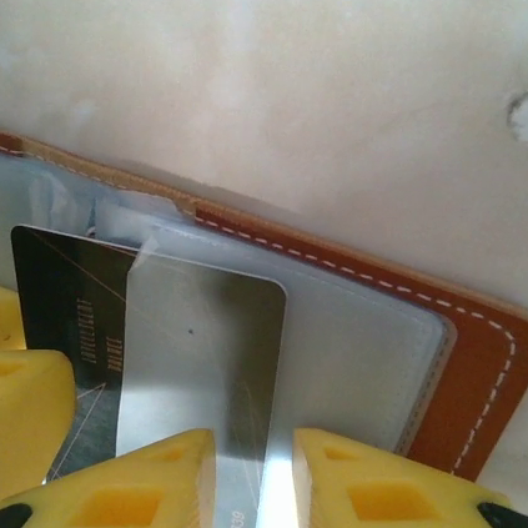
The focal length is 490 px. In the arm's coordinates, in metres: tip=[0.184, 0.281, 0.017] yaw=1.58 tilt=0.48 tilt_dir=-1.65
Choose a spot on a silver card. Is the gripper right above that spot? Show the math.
Silver card: at (202, 348)
Where the gripper would land: (264, 438)
Error right in the image ≈ -0.012 m
Error up in the image ≈ 0.018 m
Image right, in the arm's axes = (cos(yaw), sin(yaw)) = (cos(1.58), sin(1.58)) = (-0.009, 1.000)
Image up, in the arm's axes = (-sin(yaw), cos(yaw)) = (-1.000, -0.009)
Move = error right · image right + error up · image up = -0.012 · (-0.009, 1.000) + 0.018 · (-1.000, -0.009) = (-0.018, -0.012) m
New position = tip + move = (0.184, 0.281) + (-0.018, -0.012) = (0.166, 0.269) m
Length of the move = √((-0.018)² + (-0.012)²) = 0.022 m
Lined up (within 0.02 m)? 0.022 ≥ 0.02, so no
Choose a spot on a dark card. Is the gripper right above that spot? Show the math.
Dark card: at (59, 292)
Where the gripper would land: (264, 438)
Error right in the image ≈ -0.042 m
Error up in the image ≈ 0.025 m
Image right, in the arm's axes = (cos(yaw), sin(yaw)) = (cos(1.58), sin(1.58)) = (-0.009, 1.000)
Image up, in the arm's axes = (-sin(yaw), cos(yaw)) = (-1.000, -0.009)
Move = error right · image right + error up · image up = -0.042 · (-0.009, 1.000) + 0.025 · (-1.000, -0.009) = (-0.025, -0.042) m
New position = tip + move = (0.184, 0.281) + (-0.025, -0.042) = (0.159, 0.239) m
Length of the move = √((-0.025)² + (-0.042)²) = 0.049 m
Lined up (within 0.02 m)? 0.049 ≥ 0.02, so no
